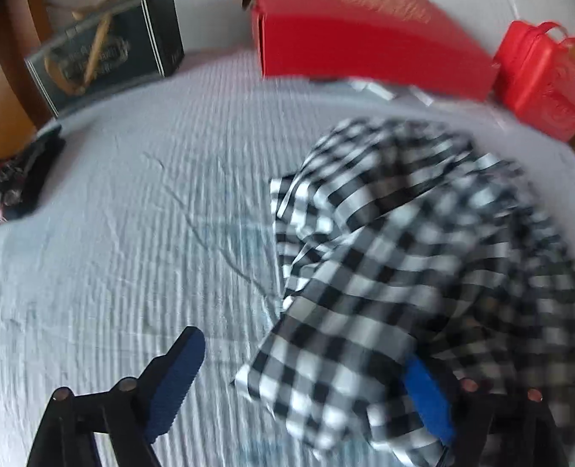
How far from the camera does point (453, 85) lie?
276 millimetres

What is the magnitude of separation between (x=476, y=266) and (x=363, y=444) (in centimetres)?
14.2

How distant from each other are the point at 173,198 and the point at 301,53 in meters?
0.22

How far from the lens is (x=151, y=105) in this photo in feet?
1.08

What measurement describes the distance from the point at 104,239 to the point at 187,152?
130 mm

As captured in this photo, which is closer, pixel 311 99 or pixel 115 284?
pixel 115 284

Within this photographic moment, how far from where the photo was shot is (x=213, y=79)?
349 mm

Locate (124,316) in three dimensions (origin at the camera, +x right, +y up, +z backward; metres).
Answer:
(-0.138, -0.066, -0.180)

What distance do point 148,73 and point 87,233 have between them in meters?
0.29

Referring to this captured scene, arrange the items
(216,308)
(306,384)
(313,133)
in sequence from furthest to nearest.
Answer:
1. (313,133)
2. (216,308)
3. (306,384)

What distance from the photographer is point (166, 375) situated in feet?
0.23

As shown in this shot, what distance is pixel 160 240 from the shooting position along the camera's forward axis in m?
0.21

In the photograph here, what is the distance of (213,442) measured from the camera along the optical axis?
0.444ft

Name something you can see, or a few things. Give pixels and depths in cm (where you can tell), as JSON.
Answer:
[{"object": "dark gift bag", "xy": [105, 61]}, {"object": "round tabletop", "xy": [126, 227], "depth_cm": 22.3}, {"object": "black-and-white checked cotton garment", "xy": [416, 278]}]

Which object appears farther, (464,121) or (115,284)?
(464,121)

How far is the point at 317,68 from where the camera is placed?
275 millimetres

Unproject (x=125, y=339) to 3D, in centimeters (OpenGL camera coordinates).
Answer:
(-13.3, -8.3, -17.1)

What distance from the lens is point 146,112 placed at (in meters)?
0.32
